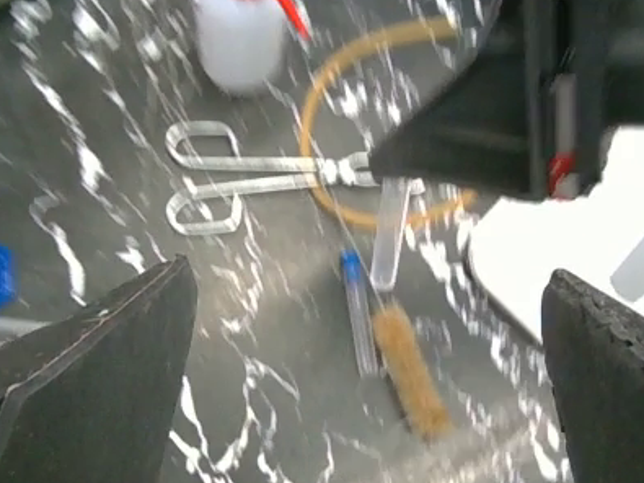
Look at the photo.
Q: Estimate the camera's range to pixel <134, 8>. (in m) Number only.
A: 0.522
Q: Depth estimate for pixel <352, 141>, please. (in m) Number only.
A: 0.520
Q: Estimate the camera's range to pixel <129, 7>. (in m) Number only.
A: 0.522
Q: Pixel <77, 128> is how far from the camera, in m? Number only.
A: 0.497
